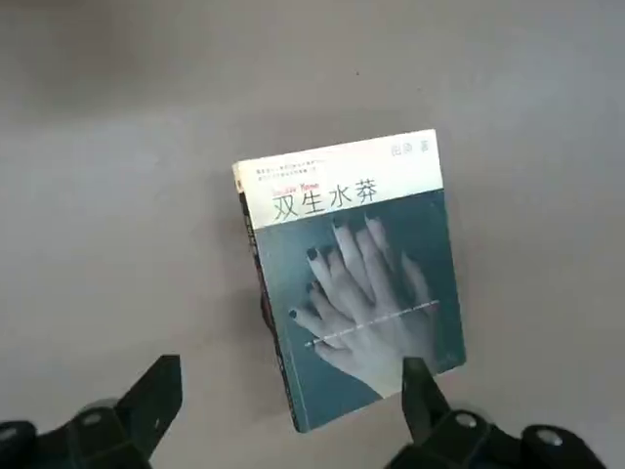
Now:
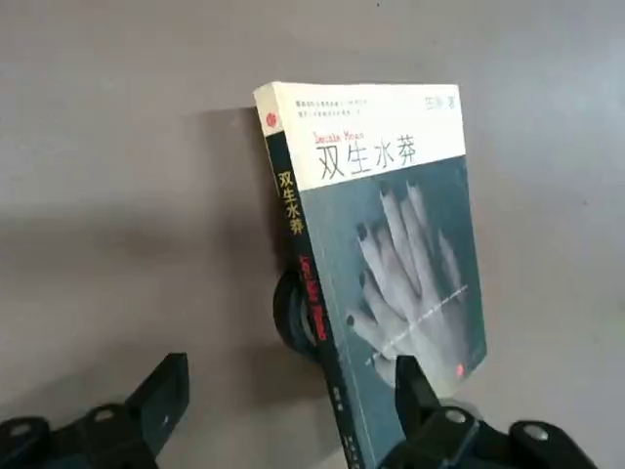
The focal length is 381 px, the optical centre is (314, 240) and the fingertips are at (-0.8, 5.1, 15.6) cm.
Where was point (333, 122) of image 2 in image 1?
[290, 179]
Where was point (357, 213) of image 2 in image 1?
[308, 241]
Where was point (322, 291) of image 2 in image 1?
[268, 293]
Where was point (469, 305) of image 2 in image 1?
[439, 318]
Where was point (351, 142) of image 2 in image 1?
[306, 191]
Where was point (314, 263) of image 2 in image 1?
[263, 274]
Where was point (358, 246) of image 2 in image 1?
[307, 264]
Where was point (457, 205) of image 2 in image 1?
[429, 231]
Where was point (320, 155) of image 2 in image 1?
[276, 203]
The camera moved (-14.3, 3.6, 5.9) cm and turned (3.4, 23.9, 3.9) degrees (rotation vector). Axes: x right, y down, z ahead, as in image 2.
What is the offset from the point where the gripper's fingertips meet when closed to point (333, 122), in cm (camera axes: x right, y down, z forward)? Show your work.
Match in image 1: (290, 179)
Lens distortion: small
With the camera's turn undone = (290, 179) rotated by (-3.4, -23.9, -3.9) degrees = (113, 204)
Parallax in x = 113 - 333 = -220 px
Pixels from centre = 113 - 314 = -201 px
Depth = (focal length × move right - pixels from centre × move ahead) / parallax = (381 × (-14.3) - (-201) × 5.9) / (-220) = (-5448.3 - (-1185.9)) / (-220) = -4262.4 / (-220) = 19.4 cm
Right of the camera = (x - centre x) × depth / focal length = (333 - 314) × 19.4 / 381 = 1.0 cm
Down from the camera = (y - centre y) × depth / focal length = (122 - 240) × 19.4 / 381 = -6.0 cm
From the fingertips = (right, down, depth) - fingertips = (1.0, -6.0, 19.4) - (-0.8, 5.1, 15.6) = (1.8, -11.1, 3.8) cm
Between the fingers? no
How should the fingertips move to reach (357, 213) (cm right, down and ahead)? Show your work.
Match in image 1: (308, 241)
Lens distortion: small
With the camera's turn undone = (308, 241) rotated by (-3.4, -23.9, -3.9) degrees = (139, 272)
Parallax in x = 139 - 357 = -218 px
Pixels from centre = 139 - 314 = -175 px
Depth = (focal length × move right - pixels from centre × move ahead) / parallax = (381 × (-14.3) - (-175) × 5.9) / (-218) = (-5448.3 - (-1032.5)) / (-218) = -4415.8 / (-218) = 20.3 cm
Right of the camera = (x - centre x) × depth / focal length = (357 - 314) × 20.3 / 381 = 2.3 cm
Down from the camera = (y - centre y) × depth / focal length = (213 - 240) × 20.3 / 381 = -1.4 cm
From the fingertips = (right, down, depth) - fingertips = (2.3, -1.4, 20.3) - (-0.8, 5.1, 15.6) = (3.1, -6.5, 4.7) cm
Between the fingers? no
